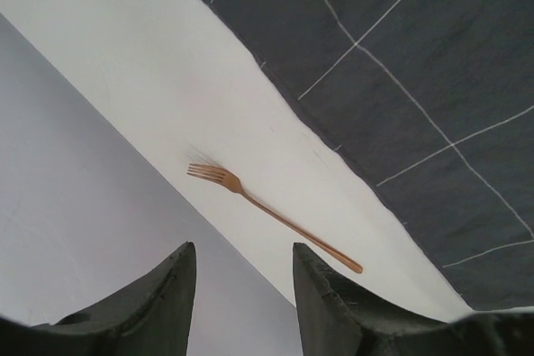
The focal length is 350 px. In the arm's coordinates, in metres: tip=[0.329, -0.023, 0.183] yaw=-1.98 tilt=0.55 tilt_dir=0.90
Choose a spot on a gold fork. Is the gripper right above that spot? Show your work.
Gold fork: pixel (212, 174)
Going straight down, the gripper lands at: (358, 103)
Gap right in the image ≈ -0.139 m
Gap up in the image ≈ -0.118 m
Image right, in the arm's axes = (cos(yaw), sin(yaw)) = (cos(-1.98), sin(-1.98)) = (-0.398, -0.917)
Image up, in the arm's axes = (-sin(yaw), cos(yaw)) = (0.917, -0.398)
Move = gap right · image right + gap up · image up = -0.139 · (-0.398, -0.917) + (-0.118) · (0.917, -0.398) = (-0.053, 0.174) m
New position = tip + move = (0.329, -0.023) + (-0.053, 0.174) = (0.276, 0.151) m
Distance to move = √((-0.053)² + 0.174²) = 0.182 m
Lined up (within 0.02 m)? 0.182 ≥ 0.02, so no
